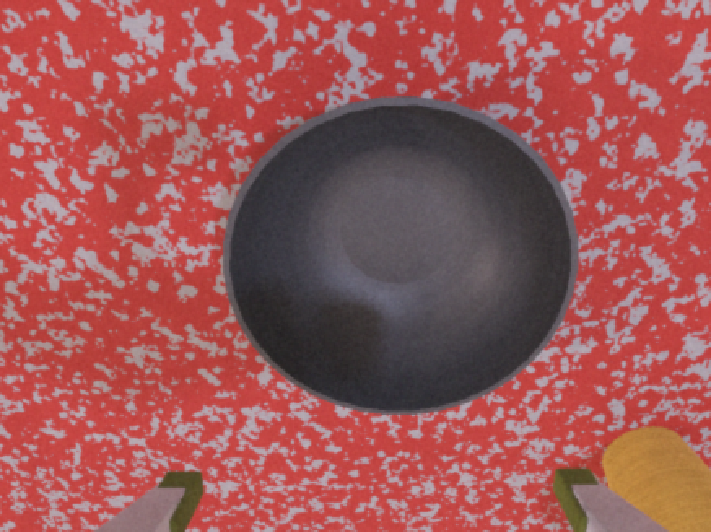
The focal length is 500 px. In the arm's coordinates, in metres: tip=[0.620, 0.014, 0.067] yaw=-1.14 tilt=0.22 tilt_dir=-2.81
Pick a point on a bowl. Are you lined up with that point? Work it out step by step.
Bowl: pixel (401, 256)
Where the gripper would land: (384, 234)
Gap right in the image ≈ 0.009 m
Gap up in the image ≈ -0.012 m
Image right, in the arm's axes = (cos(yaw), sin(yaw)) = (cos(-1.14), sin(-1.14)) = (0.418, -0.909)
Image up, in the arm's axes = (-sin(yaw), cos(yaw)) = (0.909, 0.418)
Move = gap right × image right + gap up × image up = 0.009 × (0.418, -0.909) + (-0.012) × (0.909, 0.418) = (-0.007, -0.013) m
Target = tip + move = (0.620, 0.014) + (-0.007, -0.013) = (0.613, 0.001) m
Length of the move = √((-0.007)² + (-0.013)²) = 0.015 m
Lined up (within 0.02 m)? 0.015 < 0.02, so yes
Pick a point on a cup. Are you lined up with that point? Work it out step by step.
Cup: pixel (695, 506)
Where the gripper would land: (384, 234)
Gap right in the image ≈ 0.172 m
Gap up in the image ≈ -0.134 m
Image right, in the arm's axes = (cos(yaw), sin(yaw)) = (cos(-1.14), sin(-1.14)) = (0.418, -0.909)
Image up, in the arm's axes = (-sin(yaw), cos(yaw)) = (0.909, 0.418)
Move = gap right × image right + gap up × image up = 0.172 × (0.418, -0.909) + (-0.134) × (0.909, 0.418) = (-0.050, -0.212) m
Target = tip + move = (0.620, 0.014) + (-0.050, -0.212) = (0.570, -0.198) m
Length of the move = √((-0.050)² + (-0.212)²) = 0.218 m
Lined up (within 0.02 m)? 0.218 ≥ 0.02, so no
